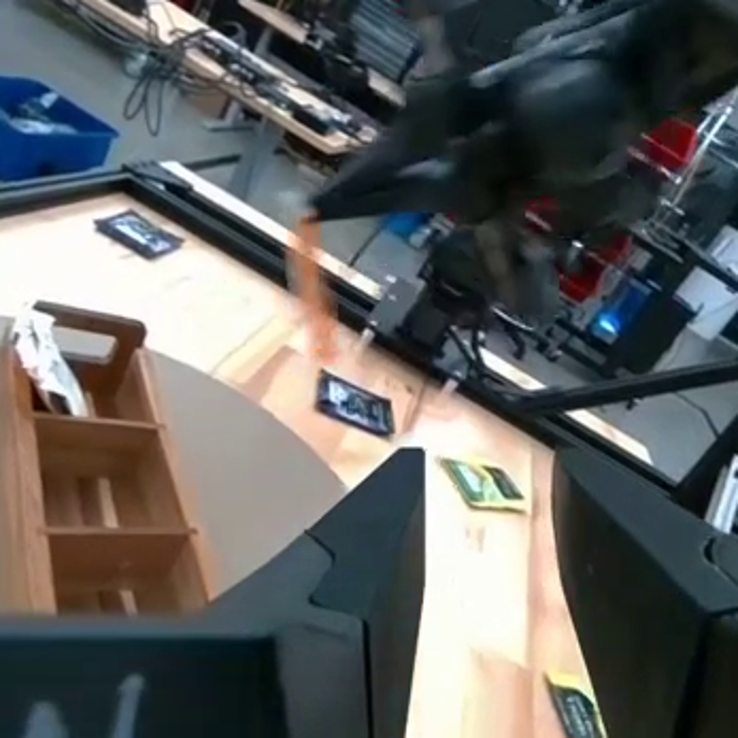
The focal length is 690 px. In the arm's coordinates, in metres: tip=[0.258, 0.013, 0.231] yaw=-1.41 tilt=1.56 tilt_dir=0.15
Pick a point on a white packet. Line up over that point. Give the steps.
White packet: at (43, 364)
Going straight down, the gripper lands: below the picture
Gap right in the picture ≈ -0.141 m
Gap up in the picture ≈ 0.222 m
Picture right, in the arm's axes = (cos(yaw), sin(yaw)) = (cos(-1.41), sin(-1.41)) = (0.160, -0.987)
Picture up, in the arm's axes = (-sin(yaw), cos(yaw)) = (0.987, 0.160)
Move = gap right × picture right + gap up × picture up = -0.141 × (0.160, -0.987) + 0.222 × (0.987, 0.160) = (0.197, 0.175) m
New position = tip + move = (0.258, 0.013) + (0.197, 0.175) = (0.455, 0.188) m
Distance to move = √(0.197² + 0.175²) = 0.264 m
Already lined up (within 0.02 m)? 0.264 ≥ 0.02, so no
